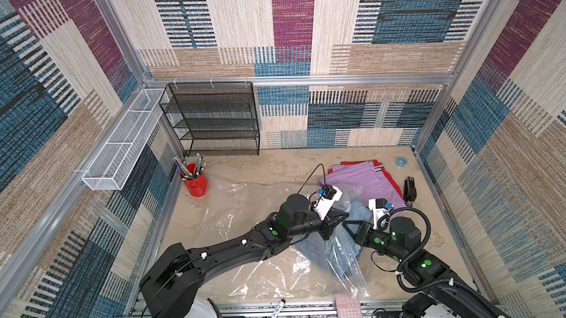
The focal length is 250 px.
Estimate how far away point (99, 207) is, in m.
0.732
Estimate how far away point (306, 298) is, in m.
0.803
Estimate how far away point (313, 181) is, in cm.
110.5
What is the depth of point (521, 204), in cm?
70.7
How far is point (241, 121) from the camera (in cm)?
113.6
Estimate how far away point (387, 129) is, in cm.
119.3
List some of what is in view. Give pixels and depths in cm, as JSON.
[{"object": "red folded trousers", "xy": [377, 164], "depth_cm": 110.5}, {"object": "white wire mesh basket", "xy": [113, 165], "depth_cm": 72.5}, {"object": "small black device", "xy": [409, 195], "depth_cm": 100.1}, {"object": "black wire mesh shelf", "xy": [212, 118], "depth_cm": 111.8}]
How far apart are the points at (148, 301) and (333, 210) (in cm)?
47.2
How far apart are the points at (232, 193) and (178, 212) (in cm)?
23.7
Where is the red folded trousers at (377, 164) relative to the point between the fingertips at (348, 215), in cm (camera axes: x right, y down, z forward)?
21.8, -16.6, 37.6
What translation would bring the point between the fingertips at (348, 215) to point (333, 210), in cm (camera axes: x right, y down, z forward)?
-5.1, -2.1, -3.1
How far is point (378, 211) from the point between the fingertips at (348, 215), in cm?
8.7
